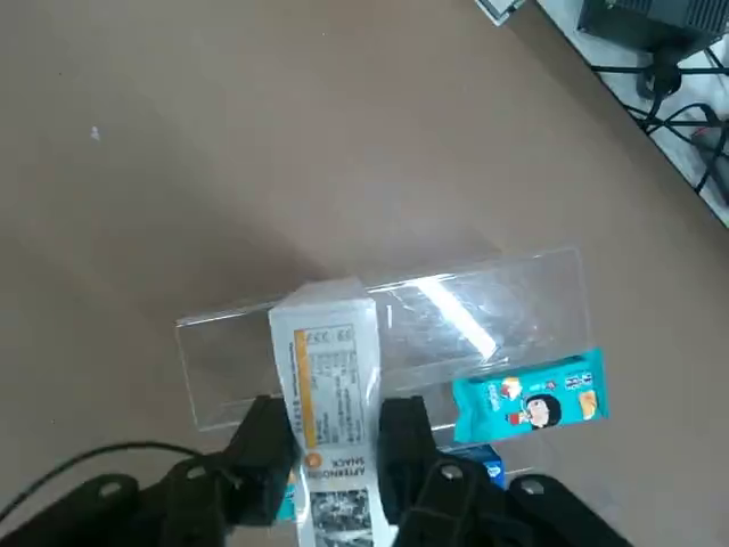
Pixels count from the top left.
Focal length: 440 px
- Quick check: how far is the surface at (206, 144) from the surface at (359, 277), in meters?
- 0.202 m
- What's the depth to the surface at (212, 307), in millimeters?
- 445 mm
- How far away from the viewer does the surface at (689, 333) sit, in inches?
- 19.1 in
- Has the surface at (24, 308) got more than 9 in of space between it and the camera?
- yes
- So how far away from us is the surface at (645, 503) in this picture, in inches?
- 19.3 in
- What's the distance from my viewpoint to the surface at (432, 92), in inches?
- 17.6 in
